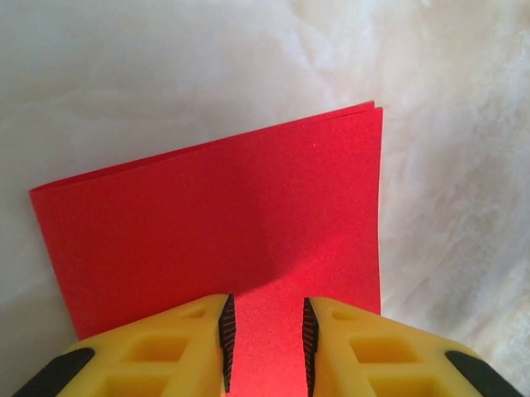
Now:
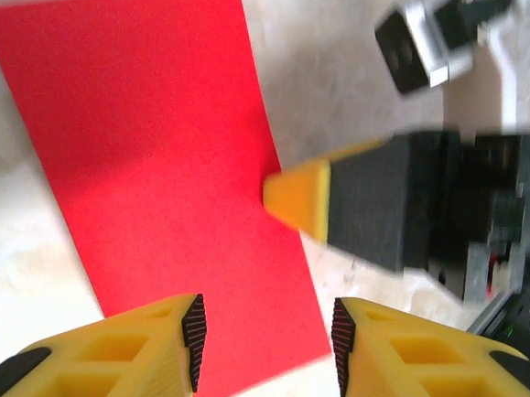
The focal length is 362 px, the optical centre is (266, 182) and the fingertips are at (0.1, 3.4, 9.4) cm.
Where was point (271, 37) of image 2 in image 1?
[411, 170]
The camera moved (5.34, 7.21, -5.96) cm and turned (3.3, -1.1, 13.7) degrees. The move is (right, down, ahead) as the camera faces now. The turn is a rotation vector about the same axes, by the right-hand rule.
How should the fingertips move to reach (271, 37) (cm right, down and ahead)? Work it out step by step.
In image 1: (411, 170)
Lens distortion: small
Without the rotation = (411, 170) rotated by (-3.3, 1.1, -13.7) degrees = (414, 156)
Parallax in x = 414 - 271 = 143 px
Pixels from centre = 414 - 266 = 148 px
Depth = (focal length * move right - pixels from centre * move ahead) / parallax = (362 * 5.34 - 148 * (-5.96)) / 143 = (1933.08 - (-882.08)) / 143 = 2815.16 / 143 = 19.7 cm
Right of the camera = (x - centre x) * depth / focal length = (271 - 266) * 19.7 / 362 = 0.3 cm
Down from the camera = (y - centre y) * depth / focal length = (37 - 182) * 19.7 / 362 = -7.9 cm
Offset = (right, down, depth) - fingertips = (0.3, -7.9, 19.7) - (0.1, 3.4, 9.4) = (0.2, -11.3, 10.3) cm
If I closed now, would that point be between the fingertips? no
